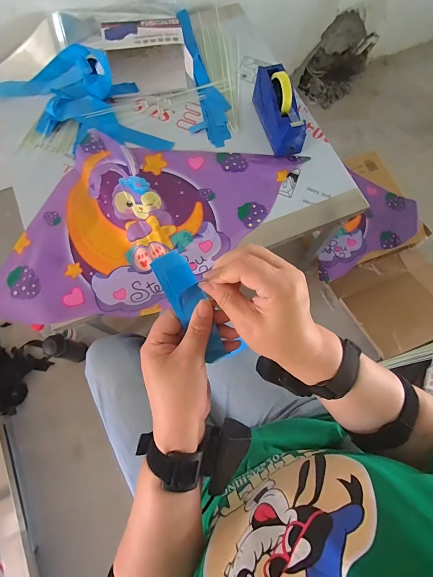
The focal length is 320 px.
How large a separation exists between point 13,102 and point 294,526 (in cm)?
109.3

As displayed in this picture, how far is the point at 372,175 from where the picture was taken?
3.751ft

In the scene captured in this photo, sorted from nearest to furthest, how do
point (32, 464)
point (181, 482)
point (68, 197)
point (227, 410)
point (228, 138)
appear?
1. point (181, 482)
2. point (227, 410)
3. point (68, 197)
4. point (228, 138)
5. point (32, 464)

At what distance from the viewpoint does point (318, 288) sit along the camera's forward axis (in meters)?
1.16

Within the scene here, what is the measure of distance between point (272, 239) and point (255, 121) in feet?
1.09

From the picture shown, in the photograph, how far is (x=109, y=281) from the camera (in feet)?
2.29

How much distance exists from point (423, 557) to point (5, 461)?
1.05 meters

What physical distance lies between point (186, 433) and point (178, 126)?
0.78 meters

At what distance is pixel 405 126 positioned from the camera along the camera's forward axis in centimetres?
132.9

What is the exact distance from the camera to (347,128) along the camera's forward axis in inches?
55.90

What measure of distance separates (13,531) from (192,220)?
36.77 inches

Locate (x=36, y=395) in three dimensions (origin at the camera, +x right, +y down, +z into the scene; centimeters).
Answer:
(-58.4, 34.7, 102.5)

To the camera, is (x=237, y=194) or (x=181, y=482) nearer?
(x=181, y=482)

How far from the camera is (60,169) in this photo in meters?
0.78

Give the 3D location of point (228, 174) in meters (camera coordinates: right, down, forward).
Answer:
(0.029, -0.281, 0.782)

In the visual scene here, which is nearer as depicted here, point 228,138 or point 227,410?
point 227,410

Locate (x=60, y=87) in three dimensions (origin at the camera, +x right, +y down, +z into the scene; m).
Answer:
(-0.400, -0.515, 0.811)

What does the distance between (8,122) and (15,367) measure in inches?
28.64

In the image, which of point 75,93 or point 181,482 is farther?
point 75,93

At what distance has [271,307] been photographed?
259 millimetres

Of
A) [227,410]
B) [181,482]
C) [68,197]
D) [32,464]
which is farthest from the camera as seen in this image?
[32,464]

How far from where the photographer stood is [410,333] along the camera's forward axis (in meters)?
1.05

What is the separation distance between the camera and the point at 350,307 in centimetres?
108.1
